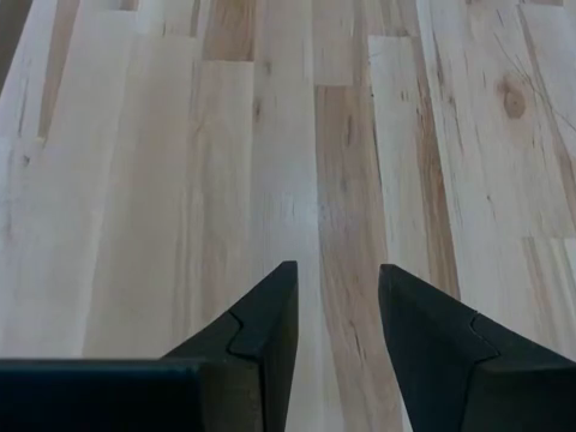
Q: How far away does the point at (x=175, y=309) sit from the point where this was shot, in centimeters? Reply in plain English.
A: The range from the camera to the point at (x=175, y=309) is 22.9 centimetres.
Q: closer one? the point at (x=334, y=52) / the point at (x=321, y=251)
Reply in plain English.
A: The point at (x=334, y=52) and the point at (x=321, y=251) differ in depth, and the closer of them is the point at (x=321, y=251).
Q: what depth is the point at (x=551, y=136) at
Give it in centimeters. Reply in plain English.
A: Judging by eye, the point at (x=551, y=136) is 28.0 centimetres from the camera.
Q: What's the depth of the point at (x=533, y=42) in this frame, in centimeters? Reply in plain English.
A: Seen from the camera, the point at (x=533, y=42) lies at a depth of 31.0 centimetres.
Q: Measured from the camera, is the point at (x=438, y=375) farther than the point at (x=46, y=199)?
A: No
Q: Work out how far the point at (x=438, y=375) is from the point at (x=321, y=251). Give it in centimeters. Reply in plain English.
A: The direct distance between the point at (x=438, y=375) and the point at (x=321, y=251) works out to 17.5 centimetres.
